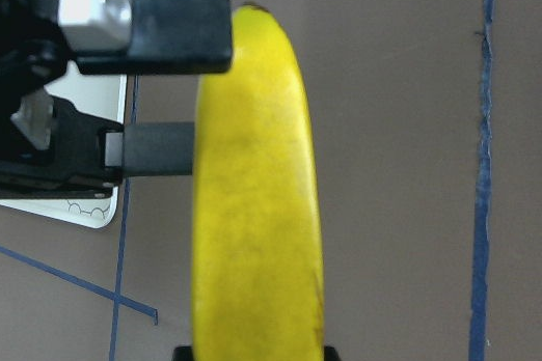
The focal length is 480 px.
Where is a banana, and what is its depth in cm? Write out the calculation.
Pixel: (256, 267)
Opposite edges: (194, 185), (315, 185)
Span in pixels = 315 − 194 = 121 px
Actual span ≈ 3.3 cm
Distance = focal length × actual span / span in pixels = 480 × 3.3 / 121 = 13.1 cm
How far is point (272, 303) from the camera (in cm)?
12.3
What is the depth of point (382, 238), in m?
0.39
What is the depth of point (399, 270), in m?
0.37
